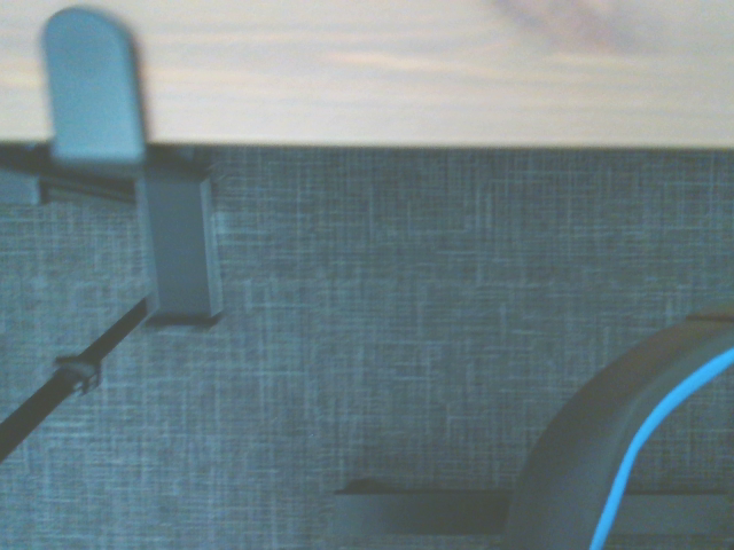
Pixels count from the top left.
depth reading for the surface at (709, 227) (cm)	93
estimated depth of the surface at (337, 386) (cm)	96
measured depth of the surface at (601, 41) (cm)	26
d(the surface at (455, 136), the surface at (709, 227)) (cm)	79
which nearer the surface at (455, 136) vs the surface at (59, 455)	surface at (455, 136)
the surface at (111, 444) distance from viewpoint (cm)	100
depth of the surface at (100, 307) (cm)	102
